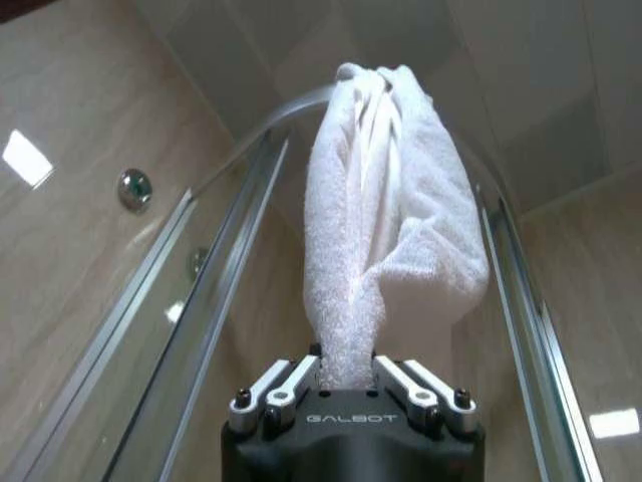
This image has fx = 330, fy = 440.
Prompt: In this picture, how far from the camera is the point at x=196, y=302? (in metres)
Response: I'd say 0.556 m.

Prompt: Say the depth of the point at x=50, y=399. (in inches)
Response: Approximately 27.0 in.

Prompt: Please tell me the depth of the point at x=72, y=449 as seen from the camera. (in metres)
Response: Its depth is about 0.647 m.

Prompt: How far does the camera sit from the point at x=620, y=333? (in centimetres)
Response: Roughly 92.3 cm.

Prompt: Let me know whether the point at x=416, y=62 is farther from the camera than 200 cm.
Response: no

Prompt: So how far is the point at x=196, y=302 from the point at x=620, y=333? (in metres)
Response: Close to 1.122 m.

